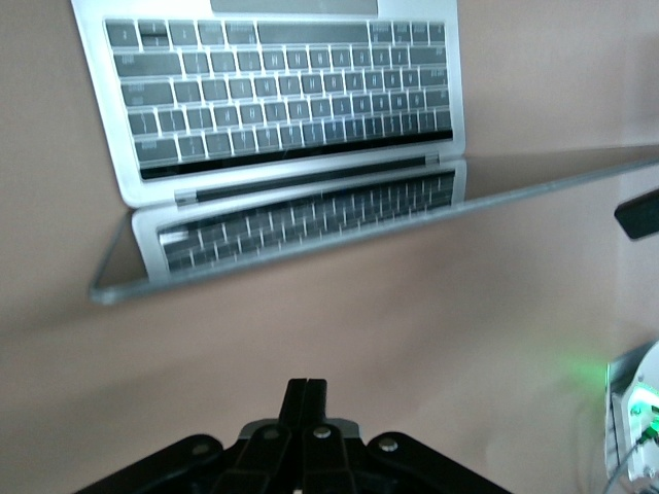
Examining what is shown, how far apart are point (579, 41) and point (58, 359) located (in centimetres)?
57.7

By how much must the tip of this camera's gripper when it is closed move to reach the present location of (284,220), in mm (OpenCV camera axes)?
(-26, -86, 139)

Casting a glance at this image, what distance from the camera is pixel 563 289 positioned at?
498mm

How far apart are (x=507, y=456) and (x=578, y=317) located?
0.665 feet

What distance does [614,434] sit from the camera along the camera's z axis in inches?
23.87

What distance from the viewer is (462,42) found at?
1.217ft

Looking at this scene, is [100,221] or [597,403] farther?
[597,403]

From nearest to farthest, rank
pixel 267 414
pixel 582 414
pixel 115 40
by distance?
1. pixel 115 40
2. pixel 267 414
3. pixel 582 414

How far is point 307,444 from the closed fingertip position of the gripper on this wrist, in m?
0.054

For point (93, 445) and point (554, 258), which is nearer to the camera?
point (93, 445)

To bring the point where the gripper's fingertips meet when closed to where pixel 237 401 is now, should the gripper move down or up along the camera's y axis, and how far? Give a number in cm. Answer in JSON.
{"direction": "down", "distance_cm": 6.6}

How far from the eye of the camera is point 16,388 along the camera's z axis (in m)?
0.270

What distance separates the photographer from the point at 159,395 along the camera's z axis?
0.311 meters

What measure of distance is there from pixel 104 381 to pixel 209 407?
0.083 metres

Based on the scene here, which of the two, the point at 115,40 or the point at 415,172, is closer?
the point at 115,40

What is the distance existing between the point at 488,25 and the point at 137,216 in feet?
1.185

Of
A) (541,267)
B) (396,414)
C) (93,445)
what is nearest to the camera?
(93,445)

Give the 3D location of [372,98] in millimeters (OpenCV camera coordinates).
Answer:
(34, -131, 340)

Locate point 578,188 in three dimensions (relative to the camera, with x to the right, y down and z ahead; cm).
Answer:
(29.6, -7.6, 47.8)

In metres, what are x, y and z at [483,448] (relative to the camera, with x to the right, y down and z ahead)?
(0.184, 0.241, 0.485)

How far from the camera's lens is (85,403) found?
290 millimetres

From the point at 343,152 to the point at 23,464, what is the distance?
330 millimetres

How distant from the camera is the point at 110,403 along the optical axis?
11.69 inches

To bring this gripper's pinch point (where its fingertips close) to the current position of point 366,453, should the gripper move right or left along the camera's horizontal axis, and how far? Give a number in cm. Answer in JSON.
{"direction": "right", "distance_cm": 2.0}

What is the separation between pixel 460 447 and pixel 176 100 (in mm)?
466

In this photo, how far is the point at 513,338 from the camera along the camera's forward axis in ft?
1.554

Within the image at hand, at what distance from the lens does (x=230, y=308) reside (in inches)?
12.75
